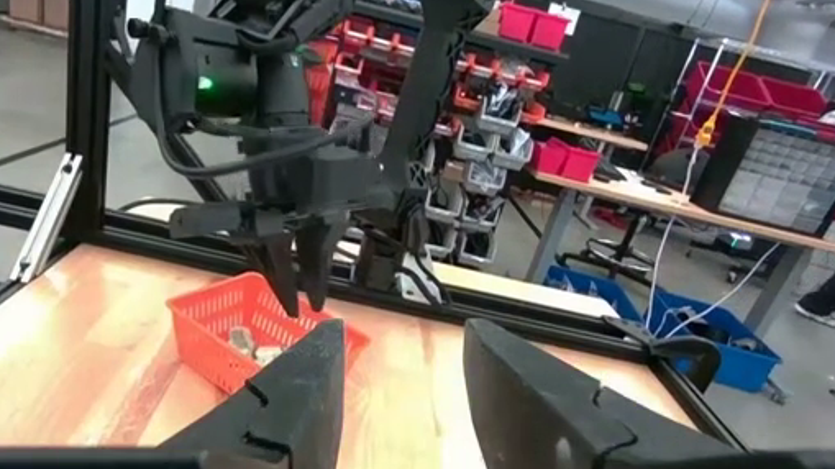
- 7 inches forward along the gripper axis — would that still leave it short of the orange bin @ (237, 302)?
- yes
- Camera view: the orange bin @ (237, 302) left or right of the gripper? Use a full sentence.
- Horizontally, the orange bin @ (237, 302) is offset from the gripper to the left.
